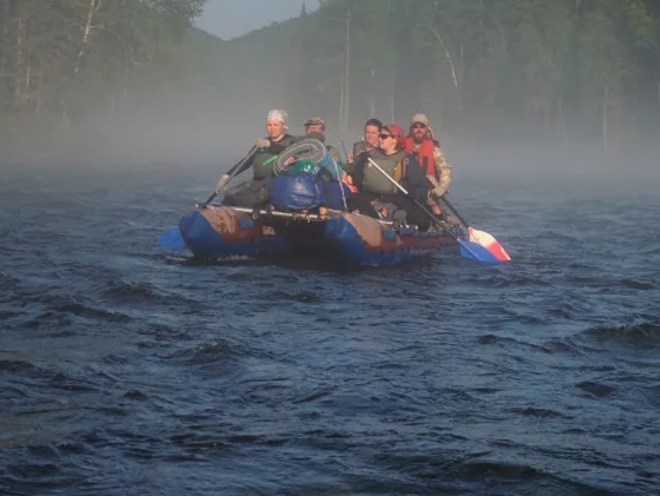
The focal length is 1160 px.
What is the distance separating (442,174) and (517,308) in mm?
4880

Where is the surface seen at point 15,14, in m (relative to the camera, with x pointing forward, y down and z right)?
(41.20, -8.26, -11.11)

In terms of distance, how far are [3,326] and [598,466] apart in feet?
18.5

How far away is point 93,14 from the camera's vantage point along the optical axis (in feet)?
135

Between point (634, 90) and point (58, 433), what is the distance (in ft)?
199

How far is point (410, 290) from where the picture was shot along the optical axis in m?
13.7

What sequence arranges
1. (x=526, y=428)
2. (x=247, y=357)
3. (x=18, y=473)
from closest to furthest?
1. (x=18, y=473)
2. (x=526, y=428)
3. (x=247, y=357)

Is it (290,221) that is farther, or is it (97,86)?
(97,86)

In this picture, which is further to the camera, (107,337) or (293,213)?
(293,213)

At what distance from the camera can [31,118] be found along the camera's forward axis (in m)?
41.0

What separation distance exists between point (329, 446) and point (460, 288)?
24.5 feet

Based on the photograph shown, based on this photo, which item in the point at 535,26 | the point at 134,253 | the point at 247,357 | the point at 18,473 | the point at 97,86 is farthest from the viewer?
the point at 535,26

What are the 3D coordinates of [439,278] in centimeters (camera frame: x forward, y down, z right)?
(1497, 39, 141)

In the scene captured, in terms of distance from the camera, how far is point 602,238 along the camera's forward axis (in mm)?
20208

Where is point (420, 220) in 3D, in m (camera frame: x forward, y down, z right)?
(16.55, -0.39, 1.29)

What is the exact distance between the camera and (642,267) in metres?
16.1

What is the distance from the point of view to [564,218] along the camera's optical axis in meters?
24.3

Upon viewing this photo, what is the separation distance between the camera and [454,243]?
55.1 feet

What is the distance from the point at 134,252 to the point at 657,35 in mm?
49454

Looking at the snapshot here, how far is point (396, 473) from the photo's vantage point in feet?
21.2

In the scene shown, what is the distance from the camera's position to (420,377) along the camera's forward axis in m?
8.94

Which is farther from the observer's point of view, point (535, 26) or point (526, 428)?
point (535, 26)

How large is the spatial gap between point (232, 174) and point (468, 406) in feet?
27.5
